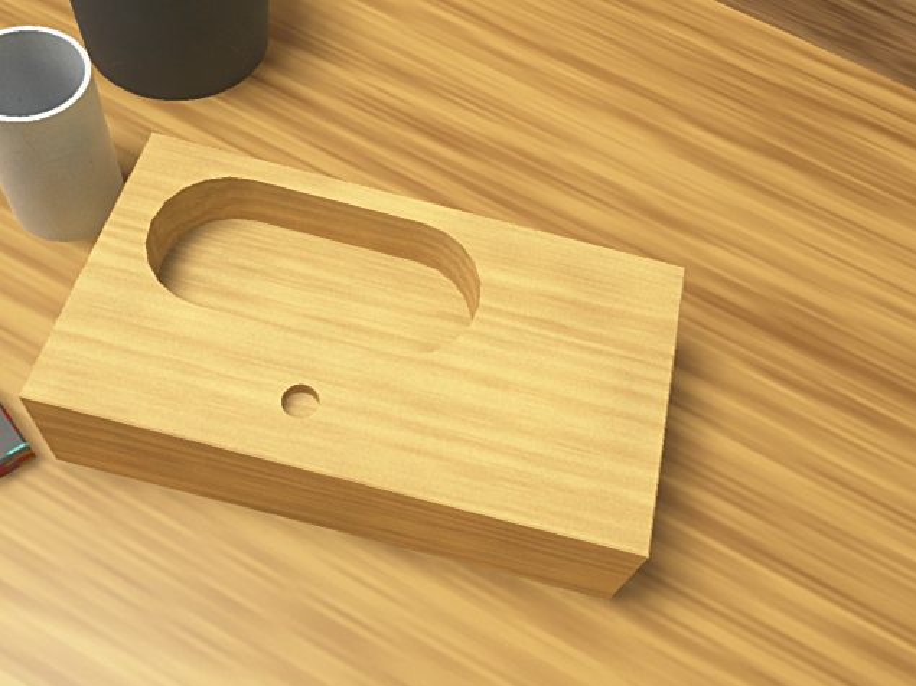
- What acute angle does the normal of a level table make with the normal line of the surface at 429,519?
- 90 deg
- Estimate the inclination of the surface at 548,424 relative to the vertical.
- 90 deg
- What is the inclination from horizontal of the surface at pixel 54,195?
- 90 deg
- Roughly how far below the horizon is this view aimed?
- 60 deg
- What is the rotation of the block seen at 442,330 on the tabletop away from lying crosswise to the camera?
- 13 deg
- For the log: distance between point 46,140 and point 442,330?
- 11 cm
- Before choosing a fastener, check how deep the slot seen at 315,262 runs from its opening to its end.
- 2 cm
